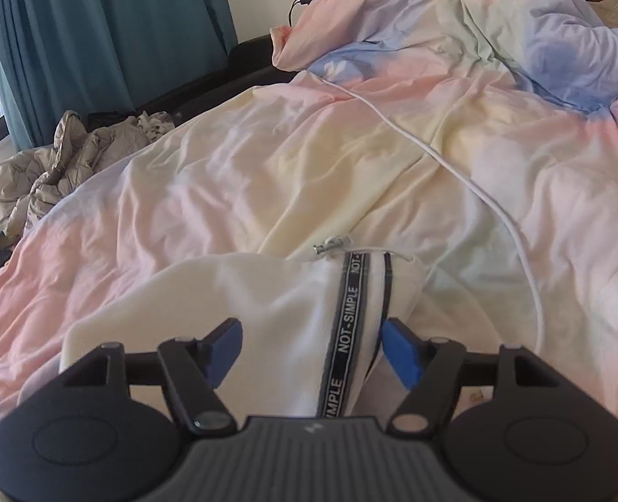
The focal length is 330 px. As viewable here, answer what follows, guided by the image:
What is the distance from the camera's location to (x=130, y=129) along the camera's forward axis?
967mm

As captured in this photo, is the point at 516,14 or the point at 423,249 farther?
the point at 516,14

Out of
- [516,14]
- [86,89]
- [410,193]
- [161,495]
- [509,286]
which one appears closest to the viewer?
[161,495]

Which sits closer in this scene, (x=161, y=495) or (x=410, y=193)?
(x=161, y=495)

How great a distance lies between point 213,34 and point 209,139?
4.528 ft

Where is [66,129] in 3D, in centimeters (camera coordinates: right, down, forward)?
(-78.2, -38.5, 81.9)

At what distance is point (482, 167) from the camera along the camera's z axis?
11.09 inches

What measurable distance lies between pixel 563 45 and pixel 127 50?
159.7 cm

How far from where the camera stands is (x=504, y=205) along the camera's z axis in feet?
0.806

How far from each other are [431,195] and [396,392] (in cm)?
18.7

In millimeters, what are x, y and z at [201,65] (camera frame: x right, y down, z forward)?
(-557, -954, 1476)

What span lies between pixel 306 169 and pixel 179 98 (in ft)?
4.525

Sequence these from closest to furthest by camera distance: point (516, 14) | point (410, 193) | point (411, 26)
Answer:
point (410, 193)
point (516, 14)
point (411, 26)

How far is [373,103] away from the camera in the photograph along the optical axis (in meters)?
0.469

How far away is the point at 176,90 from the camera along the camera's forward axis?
4.598 ft

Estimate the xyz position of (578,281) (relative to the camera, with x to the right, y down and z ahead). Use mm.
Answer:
(191, 23, 180)

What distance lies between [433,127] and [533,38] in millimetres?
284

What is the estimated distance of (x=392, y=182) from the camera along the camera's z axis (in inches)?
12.10

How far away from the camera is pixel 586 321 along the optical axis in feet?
0.538

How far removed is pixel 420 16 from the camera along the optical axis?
528 millimetres

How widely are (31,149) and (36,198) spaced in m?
0.320

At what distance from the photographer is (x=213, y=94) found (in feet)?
2.973

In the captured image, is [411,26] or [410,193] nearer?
[410,193]
